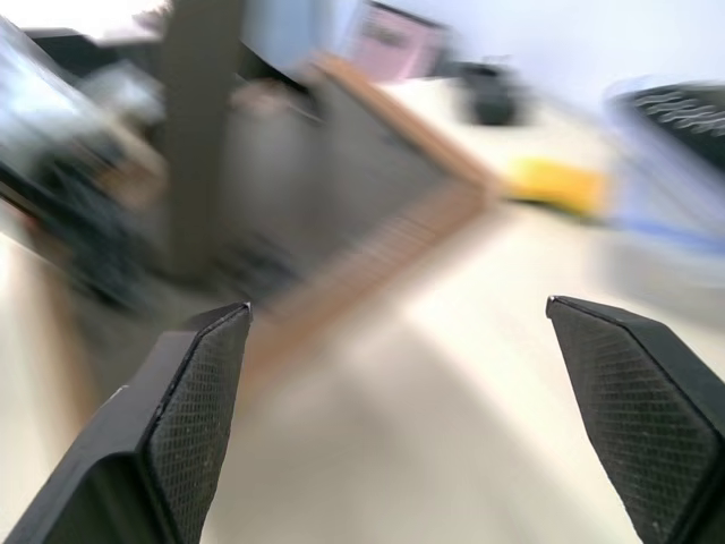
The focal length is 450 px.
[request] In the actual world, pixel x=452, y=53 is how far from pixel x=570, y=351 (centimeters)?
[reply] 84.6 cm
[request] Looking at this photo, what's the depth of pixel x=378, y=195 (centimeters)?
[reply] 21.7 cm
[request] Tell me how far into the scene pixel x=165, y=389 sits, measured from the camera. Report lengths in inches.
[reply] 2.5 in
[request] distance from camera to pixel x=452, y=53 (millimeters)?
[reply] 819 mm
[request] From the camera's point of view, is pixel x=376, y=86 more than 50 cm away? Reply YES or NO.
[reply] NO
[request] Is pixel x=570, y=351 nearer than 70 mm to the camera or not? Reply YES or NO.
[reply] NO
